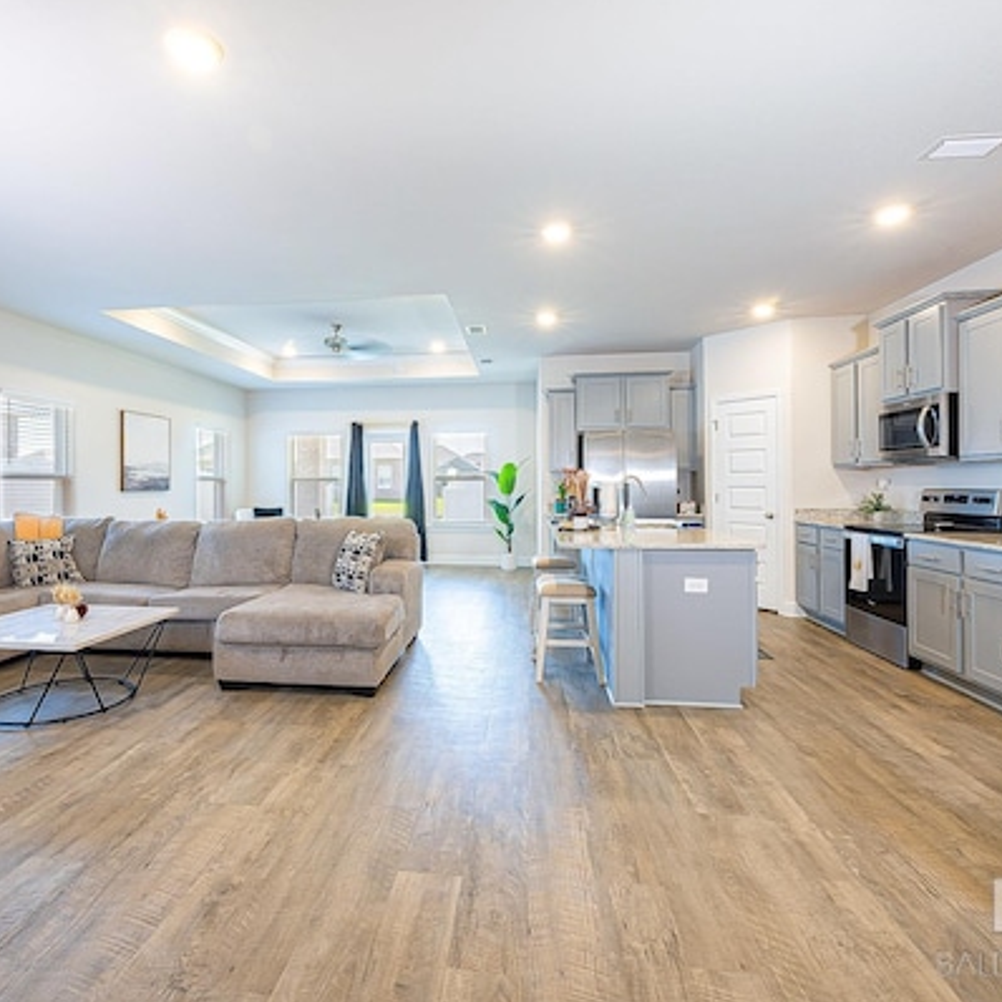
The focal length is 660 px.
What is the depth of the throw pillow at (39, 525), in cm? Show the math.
Edge pixels: (13, 527), (64, 527)
Actual size: about 36.2 cm
Apparent size = 64 - 13 = 51 px
Depth = focal length * actual size / apparent size = 660 * 36.2 / 51 = 468.5 cm
